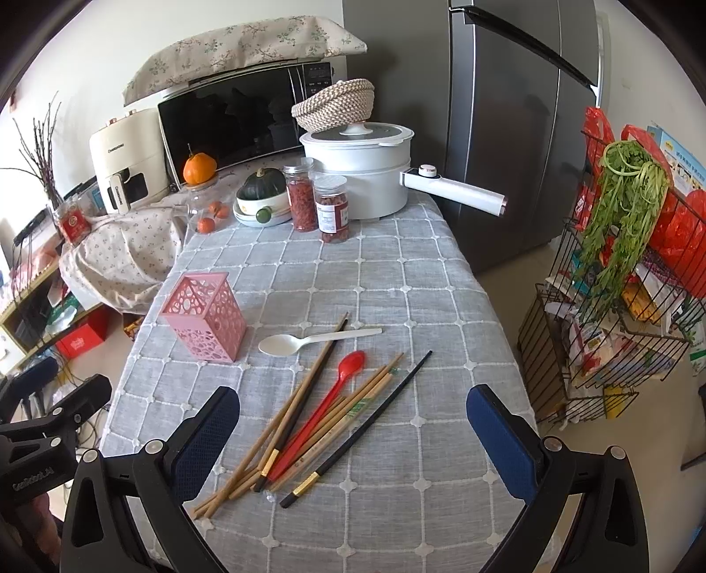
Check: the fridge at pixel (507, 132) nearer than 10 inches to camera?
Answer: No.
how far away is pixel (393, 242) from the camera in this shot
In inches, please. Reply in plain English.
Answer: 19.1 inches.
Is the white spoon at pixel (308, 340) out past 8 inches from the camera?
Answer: Yes.
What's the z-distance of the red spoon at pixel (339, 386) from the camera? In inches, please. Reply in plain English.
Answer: The camera is 11.9 inches from the red spoon at pixel (339, 386).
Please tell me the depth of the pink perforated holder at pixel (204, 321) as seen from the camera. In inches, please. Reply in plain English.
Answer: Looks like 10.5 inches.
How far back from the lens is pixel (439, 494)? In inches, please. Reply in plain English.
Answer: It's 8.2 inches away.
